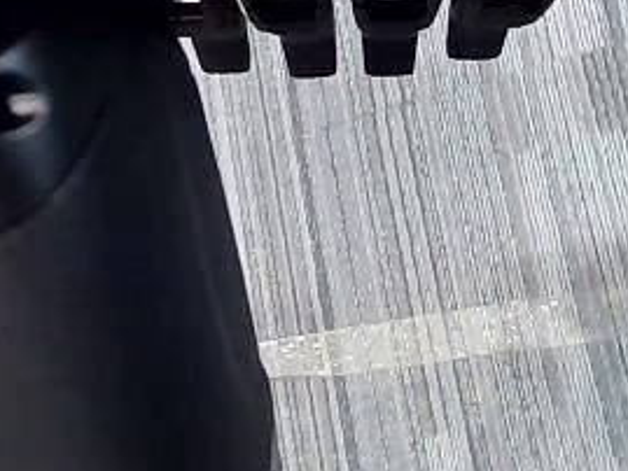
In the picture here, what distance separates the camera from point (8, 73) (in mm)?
48

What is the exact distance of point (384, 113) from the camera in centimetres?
61.3

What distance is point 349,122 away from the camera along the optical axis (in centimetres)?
62.5

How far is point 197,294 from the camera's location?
6.2cm

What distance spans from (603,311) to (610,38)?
21.2cm

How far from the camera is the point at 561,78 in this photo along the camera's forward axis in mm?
558

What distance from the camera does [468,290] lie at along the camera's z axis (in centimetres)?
58.0

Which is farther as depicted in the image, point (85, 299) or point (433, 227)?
point (433, 227)

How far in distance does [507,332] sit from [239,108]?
31.6 centimetres

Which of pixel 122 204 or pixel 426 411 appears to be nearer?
pixel 122 204

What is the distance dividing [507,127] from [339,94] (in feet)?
0.498

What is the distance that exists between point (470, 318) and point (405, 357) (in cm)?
6.4

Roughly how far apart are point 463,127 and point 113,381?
558mm

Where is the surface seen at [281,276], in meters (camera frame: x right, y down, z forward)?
(-0.030, 0.037, 0.643)

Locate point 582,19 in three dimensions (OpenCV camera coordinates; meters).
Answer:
(0.214, -0.172, 0.552)

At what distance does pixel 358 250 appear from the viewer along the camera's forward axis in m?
0.617

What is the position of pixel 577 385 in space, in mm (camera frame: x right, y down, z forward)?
(198, 113, 547)

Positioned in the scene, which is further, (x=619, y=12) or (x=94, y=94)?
(x=619, y=12)

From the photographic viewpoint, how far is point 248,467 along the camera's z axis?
7.2 centimetres

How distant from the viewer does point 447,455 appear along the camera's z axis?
22.92 inches

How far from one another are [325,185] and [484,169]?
141 millimetres
